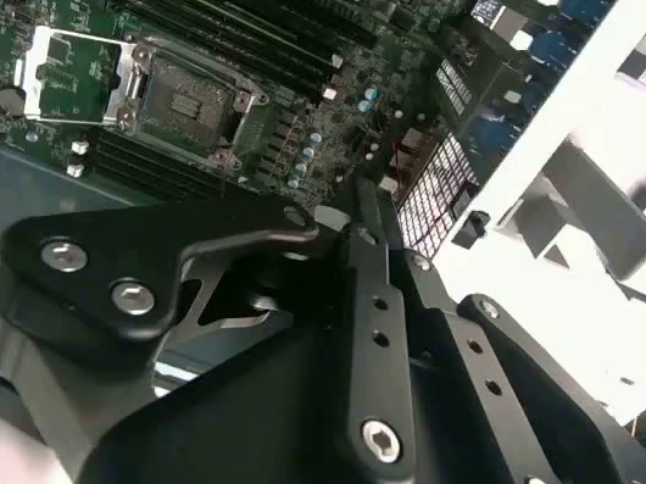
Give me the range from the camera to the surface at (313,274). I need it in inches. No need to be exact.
Looks like 4 inches.

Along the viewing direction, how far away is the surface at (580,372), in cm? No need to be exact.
The surface at (580,372) sits about 50 centimetres away.

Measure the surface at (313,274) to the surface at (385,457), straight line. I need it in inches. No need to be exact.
2 inches or so.

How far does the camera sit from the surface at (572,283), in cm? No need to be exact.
The depth is 43 centimetres.

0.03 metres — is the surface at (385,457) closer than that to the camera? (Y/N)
N

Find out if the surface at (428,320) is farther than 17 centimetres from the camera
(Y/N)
N

